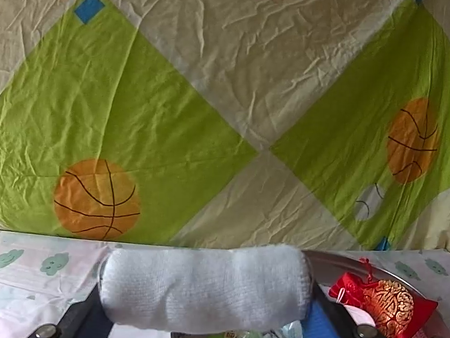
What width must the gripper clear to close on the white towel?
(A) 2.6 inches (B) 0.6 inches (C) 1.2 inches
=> (C)
